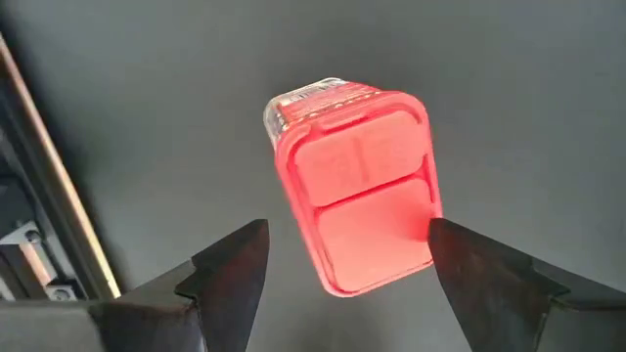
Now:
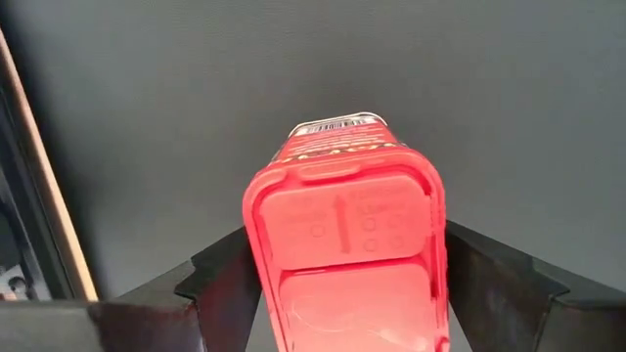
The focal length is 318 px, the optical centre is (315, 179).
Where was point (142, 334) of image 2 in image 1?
on the gripper
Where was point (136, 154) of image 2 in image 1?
[126, 128]
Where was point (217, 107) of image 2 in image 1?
[195, 84]
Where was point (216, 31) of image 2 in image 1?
[189, 15]
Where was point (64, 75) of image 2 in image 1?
[54, 58]
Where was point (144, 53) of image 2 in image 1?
[125, 36]
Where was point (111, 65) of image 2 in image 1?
[97, 47]
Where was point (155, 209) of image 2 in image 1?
[147, 176]
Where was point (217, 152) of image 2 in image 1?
[198, 125]
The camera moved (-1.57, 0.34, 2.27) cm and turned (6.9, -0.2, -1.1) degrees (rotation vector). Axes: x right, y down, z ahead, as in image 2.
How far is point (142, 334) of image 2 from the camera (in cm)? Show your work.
In image 1: it moves with the camera, so can't triangulate
Estimated depth ≈ 4.3 cm
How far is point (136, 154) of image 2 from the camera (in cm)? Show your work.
In image 1: (126, 128)
Lens distortion: small
Corrected for the turn = (126, 128) rotated by (-6.9, 0.2, 1.1) degrees = (130, 163)
Shift in y = 163 − 154 = 9 px, too small to triangulate
Estimated depth ≈ 16.0 cm
